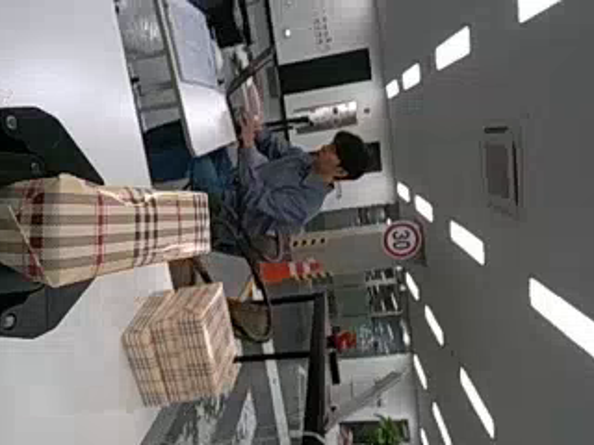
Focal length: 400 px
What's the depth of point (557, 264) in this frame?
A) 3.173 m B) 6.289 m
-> A)
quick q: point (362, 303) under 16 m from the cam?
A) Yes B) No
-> A)
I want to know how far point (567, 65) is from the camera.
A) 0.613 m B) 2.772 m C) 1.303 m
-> B)
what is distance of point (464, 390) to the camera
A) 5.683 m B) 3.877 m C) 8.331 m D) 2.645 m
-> A)
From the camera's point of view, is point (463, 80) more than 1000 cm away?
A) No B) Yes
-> A)
